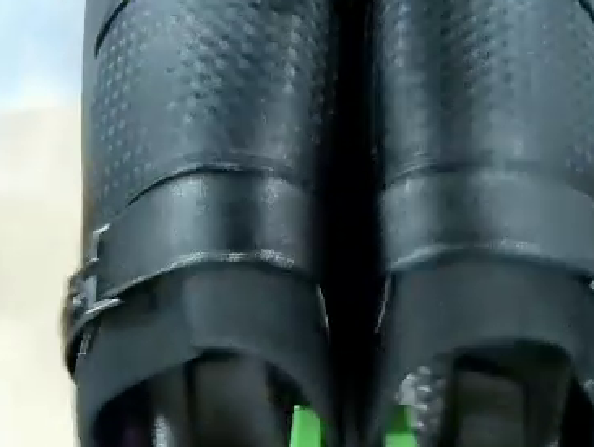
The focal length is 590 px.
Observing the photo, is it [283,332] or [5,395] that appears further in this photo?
[5,395]

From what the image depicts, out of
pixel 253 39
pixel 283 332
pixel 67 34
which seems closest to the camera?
pixel 283 332

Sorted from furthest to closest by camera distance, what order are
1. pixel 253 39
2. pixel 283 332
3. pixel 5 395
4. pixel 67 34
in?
pixel 67 34 > pixel 5 395 > pixel 253 39 > pixel 283 332

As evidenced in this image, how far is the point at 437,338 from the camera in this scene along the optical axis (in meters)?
0.115

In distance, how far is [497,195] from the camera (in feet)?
0.403

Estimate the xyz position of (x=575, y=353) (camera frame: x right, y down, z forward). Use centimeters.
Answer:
(5.9, 2.7, 11.3)

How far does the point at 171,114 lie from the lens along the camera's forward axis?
0.143m

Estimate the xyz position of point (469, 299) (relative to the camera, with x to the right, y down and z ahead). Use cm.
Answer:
(3.5, 1.5, 11.6)

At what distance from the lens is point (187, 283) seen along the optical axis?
122mm

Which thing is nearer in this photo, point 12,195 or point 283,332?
point 283,332

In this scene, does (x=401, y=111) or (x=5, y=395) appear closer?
(x=401, y=111)

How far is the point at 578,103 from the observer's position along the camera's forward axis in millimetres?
134

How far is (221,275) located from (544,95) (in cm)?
8.6

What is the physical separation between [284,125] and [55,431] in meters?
0.249

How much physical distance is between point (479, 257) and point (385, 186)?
3.0 cm

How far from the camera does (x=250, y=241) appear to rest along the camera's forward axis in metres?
0.127

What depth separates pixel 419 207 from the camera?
0.420ft

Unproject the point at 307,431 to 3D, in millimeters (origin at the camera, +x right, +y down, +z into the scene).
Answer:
(2, 45, 123)

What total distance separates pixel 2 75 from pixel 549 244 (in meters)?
1.467

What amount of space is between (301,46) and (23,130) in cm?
24.7

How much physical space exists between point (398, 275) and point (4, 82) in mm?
1433

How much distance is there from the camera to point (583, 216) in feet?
0.406

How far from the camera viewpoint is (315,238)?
13.6 centimetres
